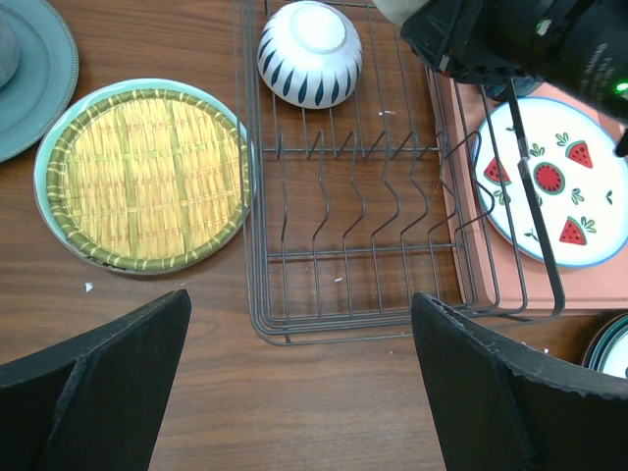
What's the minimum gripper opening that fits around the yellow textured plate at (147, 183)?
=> 17.4 cm
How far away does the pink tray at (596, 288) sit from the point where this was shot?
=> 42.0 cm
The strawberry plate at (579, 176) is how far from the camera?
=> 44.5 cm
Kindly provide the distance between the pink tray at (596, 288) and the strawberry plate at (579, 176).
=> 13.2 cm
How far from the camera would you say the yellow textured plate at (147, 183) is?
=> 36.0 cm
